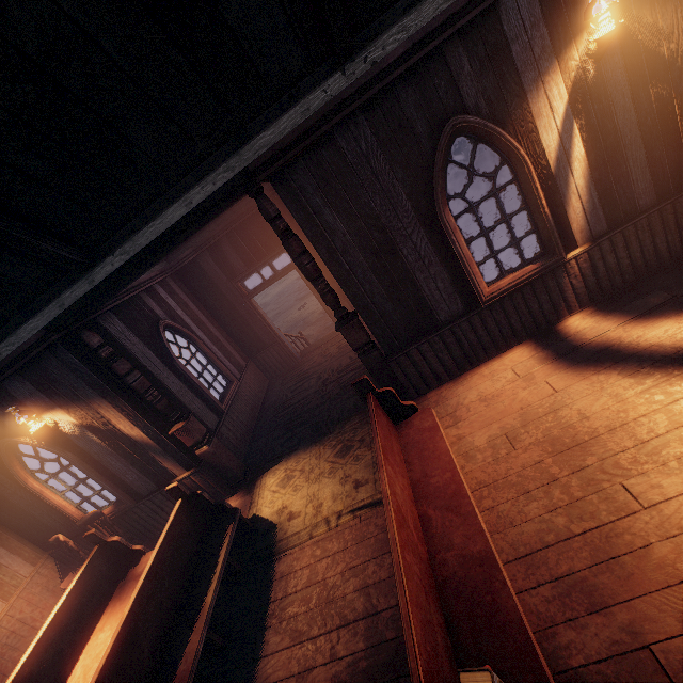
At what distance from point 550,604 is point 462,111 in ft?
15.5

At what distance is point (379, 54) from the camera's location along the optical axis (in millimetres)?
3520

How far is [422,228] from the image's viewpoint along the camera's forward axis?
4340 mm

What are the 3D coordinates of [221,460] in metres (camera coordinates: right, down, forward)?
(-2.08, 2.06, 5.91)

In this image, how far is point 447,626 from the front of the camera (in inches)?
93.6

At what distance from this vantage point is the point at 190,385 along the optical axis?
6863mm

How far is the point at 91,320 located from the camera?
5.58 m

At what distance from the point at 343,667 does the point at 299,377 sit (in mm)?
6094

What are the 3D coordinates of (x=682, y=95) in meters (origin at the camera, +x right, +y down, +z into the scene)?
(3.80, -2.74, 3.80)

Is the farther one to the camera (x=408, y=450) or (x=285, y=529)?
(x=285, y=529)

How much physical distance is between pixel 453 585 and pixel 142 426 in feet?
16.6

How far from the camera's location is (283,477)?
18.6 ft

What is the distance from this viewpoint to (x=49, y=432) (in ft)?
18.2

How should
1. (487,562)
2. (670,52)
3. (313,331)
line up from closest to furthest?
(487,562) < (670,52) < (313,331)

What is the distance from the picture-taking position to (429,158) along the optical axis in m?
4.01

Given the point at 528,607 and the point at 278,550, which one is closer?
the point at 528,607

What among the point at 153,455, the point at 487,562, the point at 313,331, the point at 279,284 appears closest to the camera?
the point at 487,562

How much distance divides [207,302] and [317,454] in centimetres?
527

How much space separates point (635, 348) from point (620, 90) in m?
2.86

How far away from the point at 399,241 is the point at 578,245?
2.36 m

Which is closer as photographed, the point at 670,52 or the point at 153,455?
the point at 670,52

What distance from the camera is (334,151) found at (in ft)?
13.0

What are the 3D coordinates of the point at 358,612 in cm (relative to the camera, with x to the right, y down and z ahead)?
(16, 264, 333)
